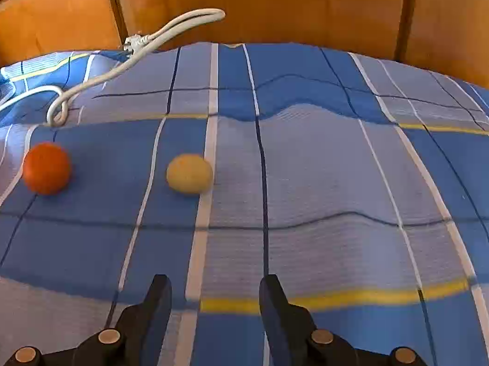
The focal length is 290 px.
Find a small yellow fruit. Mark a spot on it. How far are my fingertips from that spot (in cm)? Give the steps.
Where the fingertips would meet: at (217, 284), depth ~ 12.9 cm
Small yellow fruit: at (188, 172), depth ~ 17.6 cm
Forward = object depth - fingertip depth = 17.6 - 12.9 = 4.7 cm
Right of the fingertips ~ -1.7 cm
Down from the fingertips ~ -5.7 cm
Distance = sqrt(forward**2 + right**2 + down**2) = sqrt(4.7**2 + (-1.7)**2 + (-5.7)**2) = 7.6 cm
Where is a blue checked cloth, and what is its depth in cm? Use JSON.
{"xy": [411, 207], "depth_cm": 16.1}
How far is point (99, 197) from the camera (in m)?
0.19
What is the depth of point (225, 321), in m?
0.13
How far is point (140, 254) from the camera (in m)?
0.16
